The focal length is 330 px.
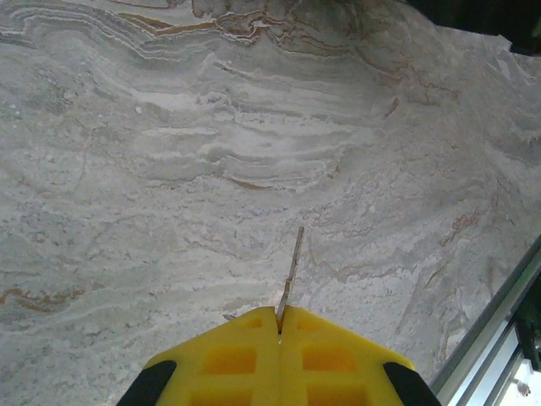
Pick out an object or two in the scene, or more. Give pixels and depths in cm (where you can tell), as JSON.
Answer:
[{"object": "key", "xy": [292, 271]}, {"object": "rail", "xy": [499, 321], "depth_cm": 31.5}, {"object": "marble table", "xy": [211, 152], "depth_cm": 15.3}]

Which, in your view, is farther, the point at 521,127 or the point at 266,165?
the point at 521,127

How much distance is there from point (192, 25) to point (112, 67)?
4.4cm

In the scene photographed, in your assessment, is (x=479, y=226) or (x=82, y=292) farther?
(x=479, y=226)

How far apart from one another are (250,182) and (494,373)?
30.3cm

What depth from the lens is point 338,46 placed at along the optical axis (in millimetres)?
210

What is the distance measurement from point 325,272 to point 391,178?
0.293 feet

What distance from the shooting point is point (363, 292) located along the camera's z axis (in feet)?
0.674

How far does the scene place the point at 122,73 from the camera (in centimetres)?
13.2

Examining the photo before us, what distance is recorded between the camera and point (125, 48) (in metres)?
0.134

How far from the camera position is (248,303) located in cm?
15.7

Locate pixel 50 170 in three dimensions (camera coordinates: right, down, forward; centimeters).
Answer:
(-7.9, -1.2, 11.6)

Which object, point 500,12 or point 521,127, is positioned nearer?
point 500,12

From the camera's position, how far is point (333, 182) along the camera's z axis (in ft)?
0.649

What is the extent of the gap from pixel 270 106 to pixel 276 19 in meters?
0.052

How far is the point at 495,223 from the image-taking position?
32.6 centimetres

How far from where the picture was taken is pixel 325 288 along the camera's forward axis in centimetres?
18.7

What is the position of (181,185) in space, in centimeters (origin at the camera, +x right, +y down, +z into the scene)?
(-4.0, -0.8, 14.3)
